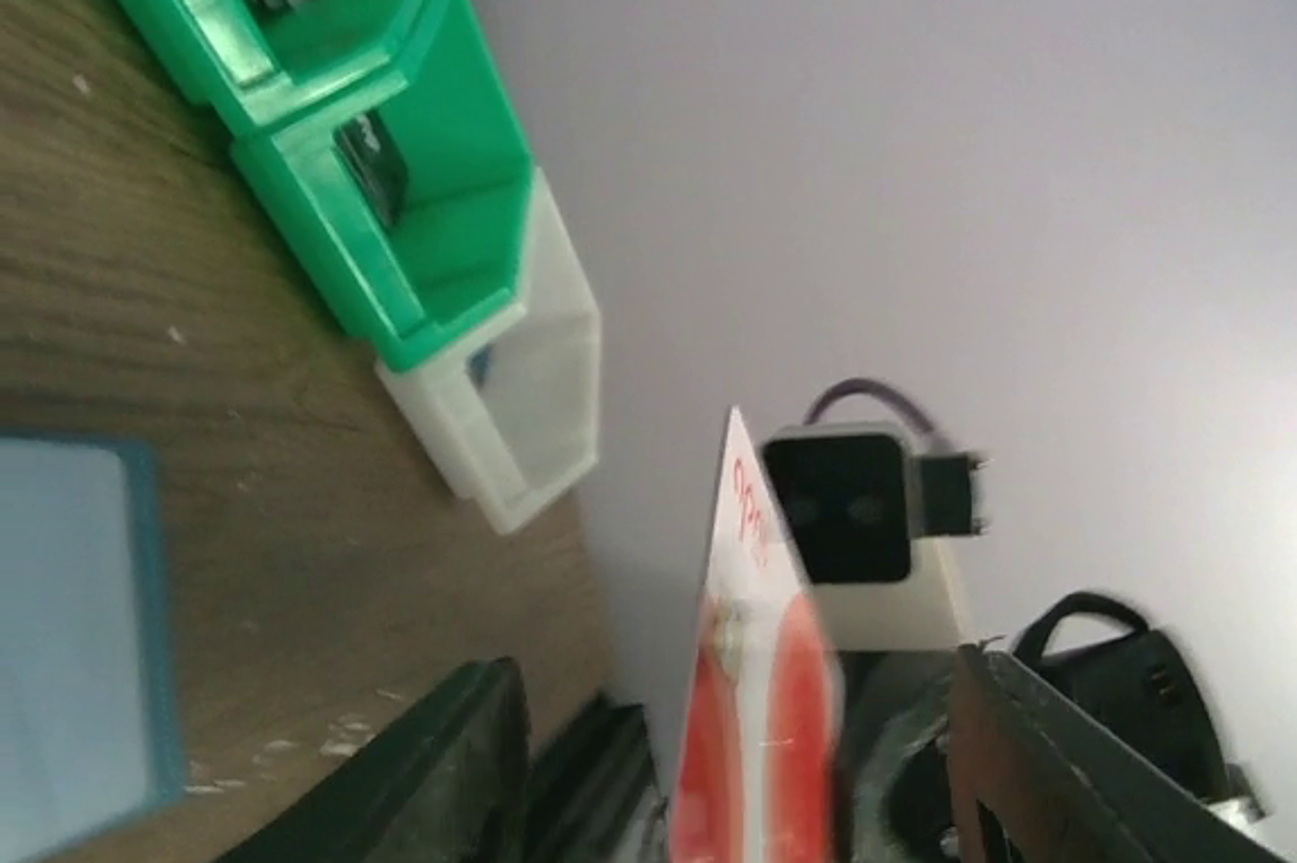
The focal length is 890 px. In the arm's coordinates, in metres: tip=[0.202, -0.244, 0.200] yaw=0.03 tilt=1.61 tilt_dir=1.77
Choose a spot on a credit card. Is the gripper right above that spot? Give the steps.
Credit card: at (758, 742)
Where the gripper would land: (701, 715)
Gap right in the picture ≈ 0.018 m
Gap up in the picture ≈ 0.017 m, ignoring height (the point only appears below the landing spot because of the viewpoint)
Picture right, in the arm's axes = (cos(yaw), sin(yaw)) = (cos(0.03), sin(0.03)) = (1.000, 0.030)
Picture up, in the arm's axes = (-sin(yaw), cos(yaw)) = (-0.030, 1.000)
Move = gap right · picture right + gap up · picture up = 0.018 · (1.000, 0.030) + 0.017 · (-0.030, 1.000) = (0.017, 0.018) m
Target = tip + move = (0.202, -0.244) + (0.017, 0.018) = (0.219, -0.226) m
Distance to move = √(0.017² + 0.018²) = 0.025 m
Lined up (within 0.02 m)? 0.025 ≥ 0.02, so no
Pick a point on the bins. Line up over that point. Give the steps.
Bins: at (342, 86)
Where the gripper would land: (701, 715)
Gap right in the picture ≈ -0.117 m
Gap up in the picture ≈ 0.273 m
Picture right, in the arm's axes = (cos(yaw), sin(yaw)) = (cos(0.03), sin(0.03)) = (1.000, 0.030)
Picture up, in the arm's axes = (-sin(yaw), cos(yaw)) = (-0.030, 1.000)
Move = gap right · picture right + gap up · picture up = -0.117 · (1.000, 0.030) + 0.273 · (-0.030, 1.000) = (-0.125, 0.269) m
Target = tip + move = (0.202, -0.244) + (-0.125, 0.269) = (0.077, 0.025) m
Distance to move = √((-0.125)² + 0.269²) = 0.297 m
Lined up before moving (within 0.02 m)? 0.297 ≥ 0.02, so no
